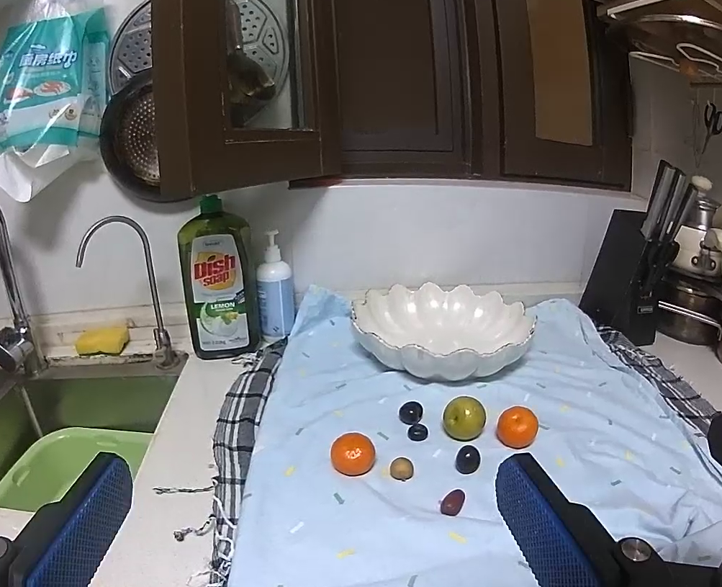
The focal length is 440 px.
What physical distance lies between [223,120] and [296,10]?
0.279 meters

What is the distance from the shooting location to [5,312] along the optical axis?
0.682m

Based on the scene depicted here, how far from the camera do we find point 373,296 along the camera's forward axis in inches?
29.16

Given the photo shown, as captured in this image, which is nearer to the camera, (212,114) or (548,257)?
(212,114)

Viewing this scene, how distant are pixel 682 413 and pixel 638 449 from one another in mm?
143

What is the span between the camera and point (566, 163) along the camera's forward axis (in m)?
0.842

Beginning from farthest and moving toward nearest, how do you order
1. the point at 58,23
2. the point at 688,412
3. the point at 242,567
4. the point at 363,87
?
the point at 363,87
the point at 58,23
the point at 688,412
the point at 242,567

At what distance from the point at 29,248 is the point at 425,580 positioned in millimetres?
833

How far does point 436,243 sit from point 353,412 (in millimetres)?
383

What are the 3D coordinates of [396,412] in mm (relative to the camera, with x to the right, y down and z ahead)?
(45, 143, 523)

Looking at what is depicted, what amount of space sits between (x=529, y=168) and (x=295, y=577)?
0.823m

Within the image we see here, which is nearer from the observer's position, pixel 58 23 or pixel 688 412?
pixel 688 412

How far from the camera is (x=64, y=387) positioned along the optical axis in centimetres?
63.0

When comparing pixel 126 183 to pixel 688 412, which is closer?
pixel 688 412

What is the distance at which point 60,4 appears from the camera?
20.68 inches

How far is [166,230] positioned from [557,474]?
685mm

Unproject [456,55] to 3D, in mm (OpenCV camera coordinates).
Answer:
(209, -498, 820)

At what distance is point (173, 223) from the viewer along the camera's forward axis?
70.1 centimetres

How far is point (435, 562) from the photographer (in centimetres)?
29.9

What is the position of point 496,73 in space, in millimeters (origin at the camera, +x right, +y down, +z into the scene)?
(273, -432, 767)

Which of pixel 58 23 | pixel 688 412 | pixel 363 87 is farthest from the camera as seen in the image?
pixel 363 87

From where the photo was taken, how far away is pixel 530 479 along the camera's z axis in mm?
97

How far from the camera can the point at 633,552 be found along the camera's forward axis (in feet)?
0.215
